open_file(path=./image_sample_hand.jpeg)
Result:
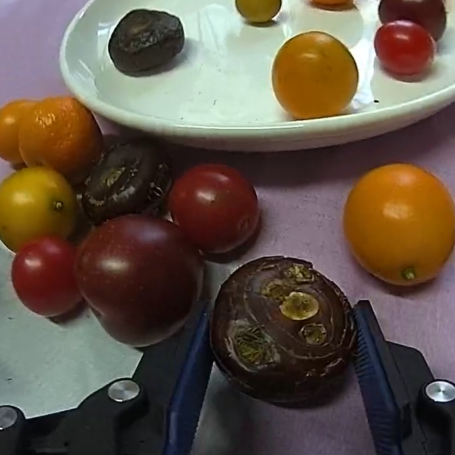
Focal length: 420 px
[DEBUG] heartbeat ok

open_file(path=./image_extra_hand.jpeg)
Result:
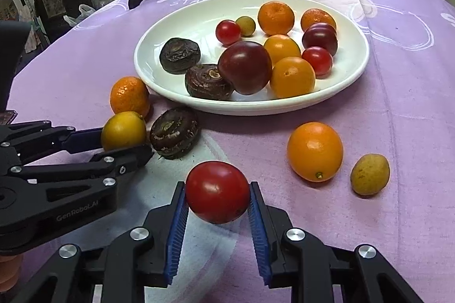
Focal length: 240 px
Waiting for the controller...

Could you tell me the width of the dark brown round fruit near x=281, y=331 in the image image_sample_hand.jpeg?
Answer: 39 mm
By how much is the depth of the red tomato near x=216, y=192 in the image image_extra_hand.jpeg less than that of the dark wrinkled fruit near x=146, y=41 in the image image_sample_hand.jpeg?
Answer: 98 mm
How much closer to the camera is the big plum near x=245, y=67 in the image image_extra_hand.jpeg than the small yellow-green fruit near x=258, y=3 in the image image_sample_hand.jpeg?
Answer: 63 mm
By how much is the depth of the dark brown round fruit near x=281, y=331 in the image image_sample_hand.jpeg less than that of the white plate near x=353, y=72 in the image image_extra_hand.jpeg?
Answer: 68 mm
